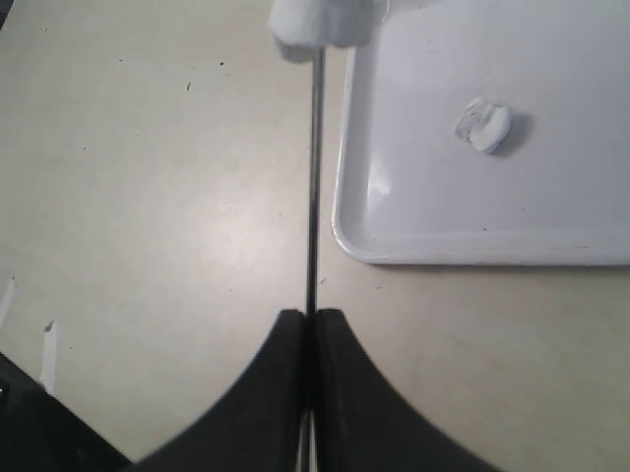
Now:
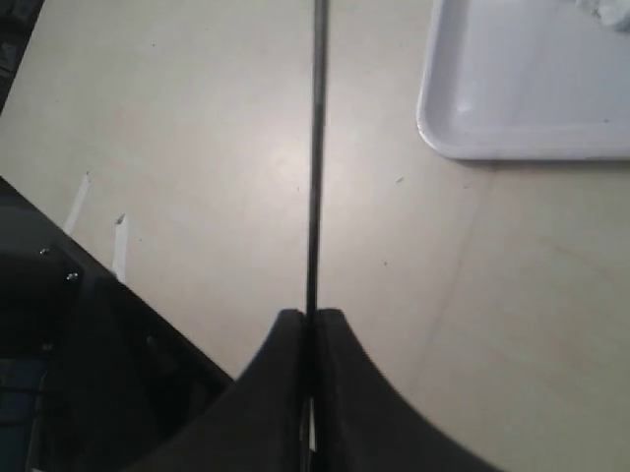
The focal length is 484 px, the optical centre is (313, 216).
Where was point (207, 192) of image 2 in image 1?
[140, 295]
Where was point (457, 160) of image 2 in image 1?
[369, 264]
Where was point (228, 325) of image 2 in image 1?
[165, 435]
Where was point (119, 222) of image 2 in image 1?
[48, 330]
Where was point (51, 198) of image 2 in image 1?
out of view
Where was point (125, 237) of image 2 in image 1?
[54, 345]
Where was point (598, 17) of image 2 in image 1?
[470, 143]
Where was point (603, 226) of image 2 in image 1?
[493, 321]
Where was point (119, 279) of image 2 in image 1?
[48, 391]
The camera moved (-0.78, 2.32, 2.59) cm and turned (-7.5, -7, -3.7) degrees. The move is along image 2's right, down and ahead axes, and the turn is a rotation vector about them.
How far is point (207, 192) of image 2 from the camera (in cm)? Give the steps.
Same point in image 1: (140, 295)
Lens distortion: small
Without the rotation = (140, 295) rotated by (7.5, 7, 3.7) degrees = (203, 220)
Shift in y = 220 − 192 = 28 px
Pixels from centre = 220 − 216 = 4 px
Depth = (focal length × move down − pixels from centre × move ahead) / shift = (484 × 2.32 − 4 × 2.59) / 28 = (1122.88 − 10.36) / 28 = 1112.52 / 28 = 39.7 cm
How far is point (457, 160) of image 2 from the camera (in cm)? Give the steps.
Same point in image 1: (369, 264)
Lens distortion: small
Without the rotation = (369, 264) rotated by (7.5, 7, 3.7) degrees = (428, 206)
Shift in y = 206 − 160 = 46 px
Pixels from centre = 206 − 216 = -10 px
Depth = (focal length × move down − pixels from centre × move ahead) / shift = (484 × 2.32 − (-10) × 2.59) / 46 = (1122.88 − (-25.9)) / 46 = 1148.78 / 46 = 25.0 cm
